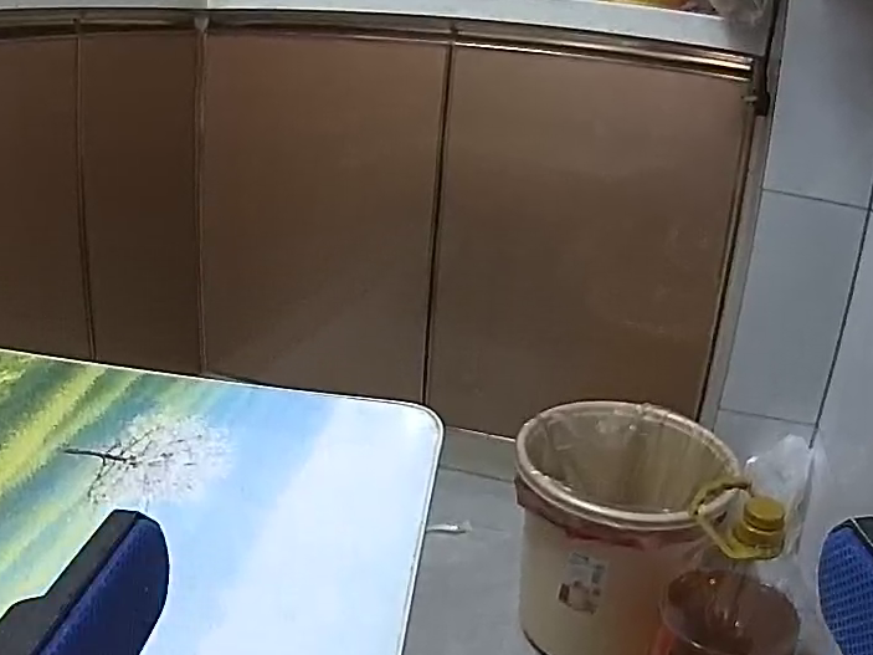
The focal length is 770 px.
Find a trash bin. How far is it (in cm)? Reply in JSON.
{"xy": [610, 474], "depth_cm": 102.0}
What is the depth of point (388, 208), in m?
1.22
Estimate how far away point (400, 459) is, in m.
0.51
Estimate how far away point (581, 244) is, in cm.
116.2
